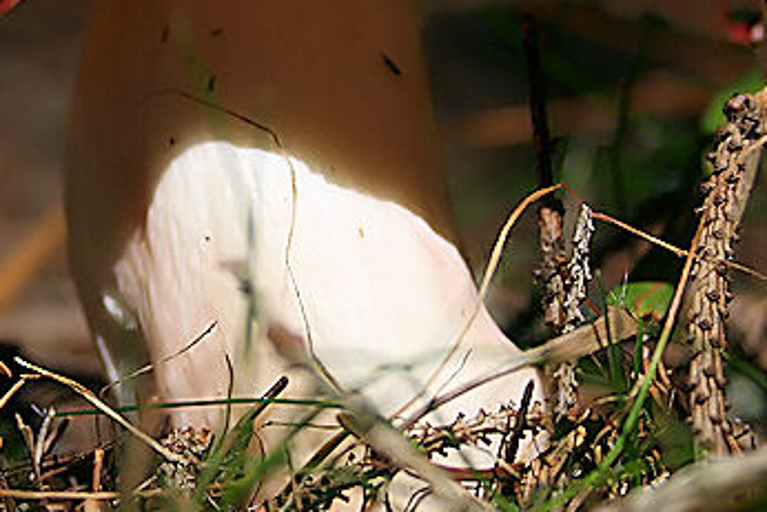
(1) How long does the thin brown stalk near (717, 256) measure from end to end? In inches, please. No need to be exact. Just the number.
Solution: 1
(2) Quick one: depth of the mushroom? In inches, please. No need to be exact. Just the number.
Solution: 6
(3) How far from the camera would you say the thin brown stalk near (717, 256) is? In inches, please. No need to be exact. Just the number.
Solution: 6
